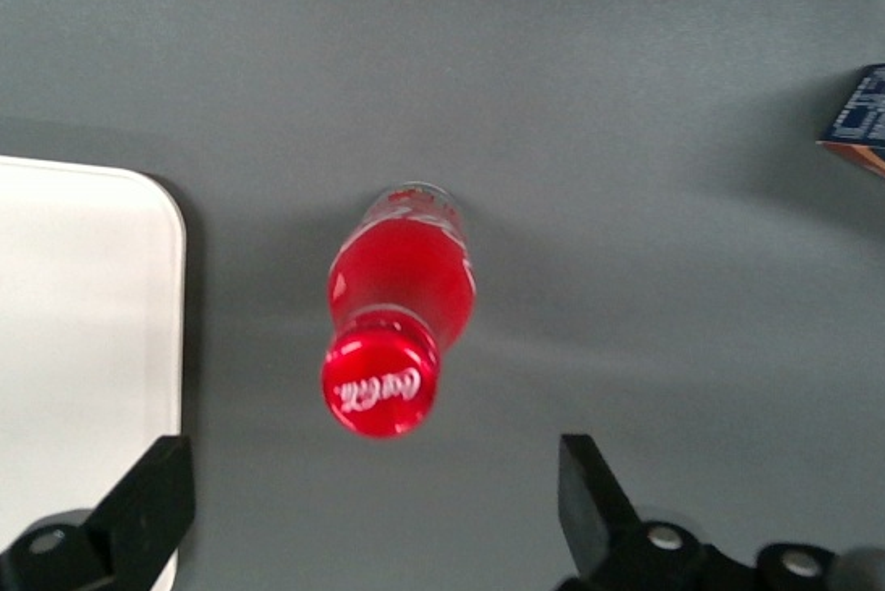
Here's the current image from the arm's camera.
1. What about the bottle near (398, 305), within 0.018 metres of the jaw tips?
Nope
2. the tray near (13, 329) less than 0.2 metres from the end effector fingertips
Nope
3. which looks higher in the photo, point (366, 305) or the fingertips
Point (366, 305)
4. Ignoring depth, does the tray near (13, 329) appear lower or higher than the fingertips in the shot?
Higher
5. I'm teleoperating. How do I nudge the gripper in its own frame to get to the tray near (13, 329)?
Left by 0.213 metres / down by 0.026 metres / forward by 0.189 metres
